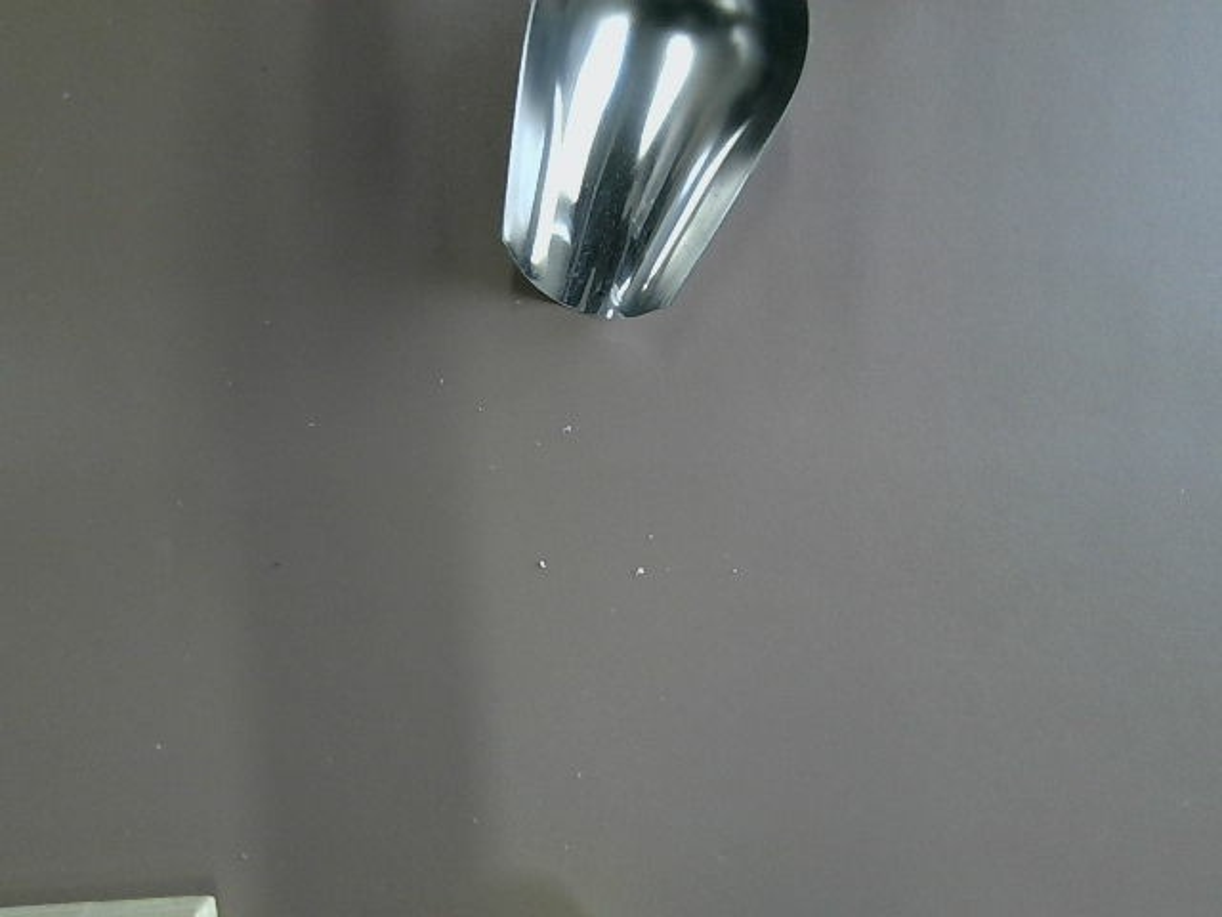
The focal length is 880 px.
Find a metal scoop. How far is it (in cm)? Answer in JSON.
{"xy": [652, 100], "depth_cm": 31.8}
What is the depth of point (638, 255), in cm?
32.6
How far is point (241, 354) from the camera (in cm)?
34.6
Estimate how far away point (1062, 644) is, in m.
0.355
